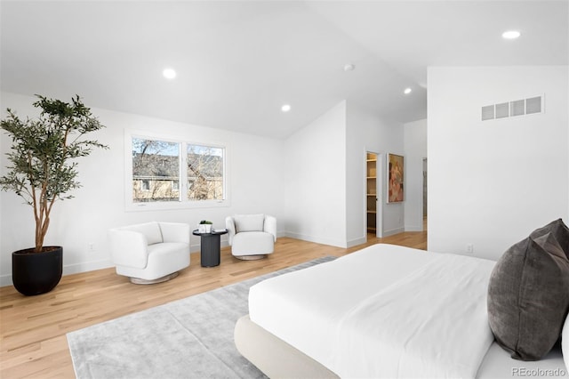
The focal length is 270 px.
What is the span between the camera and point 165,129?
4.86 meters

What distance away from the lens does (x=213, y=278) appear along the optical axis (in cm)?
367

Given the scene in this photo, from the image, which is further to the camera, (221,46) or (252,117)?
(252,117)

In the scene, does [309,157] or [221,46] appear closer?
[221,46]

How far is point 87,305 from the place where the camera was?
2.83 metres

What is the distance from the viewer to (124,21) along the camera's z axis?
2859 millimetres

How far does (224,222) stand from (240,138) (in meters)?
1.82

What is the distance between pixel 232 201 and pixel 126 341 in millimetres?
3747

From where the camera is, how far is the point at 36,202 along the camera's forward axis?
143 inches

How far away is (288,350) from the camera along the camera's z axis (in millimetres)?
1450

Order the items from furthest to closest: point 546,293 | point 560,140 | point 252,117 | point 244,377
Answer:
point 252,117 > point 560,140 > point 244,377 > point 546,293

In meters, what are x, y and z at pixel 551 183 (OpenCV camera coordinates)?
(3.21, -0.07, 3.30)

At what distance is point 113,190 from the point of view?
428 cm

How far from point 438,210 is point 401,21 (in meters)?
2.63

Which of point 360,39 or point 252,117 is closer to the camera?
point 360,39

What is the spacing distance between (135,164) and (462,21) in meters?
4.85

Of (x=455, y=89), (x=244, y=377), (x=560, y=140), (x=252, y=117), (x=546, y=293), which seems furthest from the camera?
(x=252, y=117)

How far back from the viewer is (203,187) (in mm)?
5430

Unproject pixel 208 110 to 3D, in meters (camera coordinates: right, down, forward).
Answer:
(-1.35, -1.40, 4.88)

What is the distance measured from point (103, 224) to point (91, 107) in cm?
175

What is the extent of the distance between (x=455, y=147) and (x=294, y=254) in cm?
308

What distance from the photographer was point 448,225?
4.07m

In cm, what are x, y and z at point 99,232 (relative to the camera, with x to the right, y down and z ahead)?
(-279, 65, 412)
